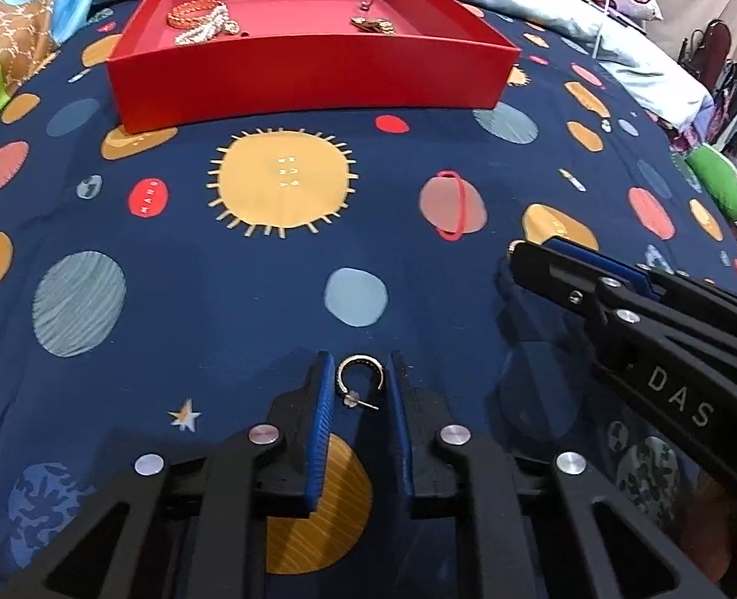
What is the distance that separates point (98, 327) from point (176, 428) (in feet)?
0.17

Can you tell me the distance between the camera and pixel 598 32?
0.41m

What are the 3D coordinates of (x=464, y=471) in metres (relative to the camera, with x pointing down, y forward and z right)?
(0.035, 0.070, 0.019)

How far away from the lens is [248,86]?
171mm

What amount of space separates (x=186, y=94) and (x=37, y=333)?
0.456 ft

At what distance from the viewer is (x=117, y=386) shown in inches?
4.38

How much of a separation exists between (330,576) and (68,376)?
11.5cm

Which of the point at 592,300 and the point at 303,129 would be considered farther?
the point at 303,129

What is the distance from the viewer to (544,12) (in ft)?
1.28

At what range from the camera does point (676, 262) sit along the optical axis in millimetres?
200

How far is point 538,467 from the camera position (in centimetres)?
7.1

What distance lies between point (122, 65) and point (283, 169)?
4.05 inches

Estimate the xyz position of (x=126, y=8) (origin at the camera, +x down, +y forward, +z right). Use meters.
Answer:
(-0.311, 0.260, -0.267)

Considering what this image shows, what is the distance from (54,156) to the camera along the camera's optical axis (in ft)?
0.50

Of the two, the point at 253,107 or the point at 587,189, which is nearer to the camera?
the point at 253,107

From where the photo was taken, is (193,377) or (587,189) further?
(587,189)

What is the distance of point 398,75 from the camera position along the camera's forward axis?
0.622 ft
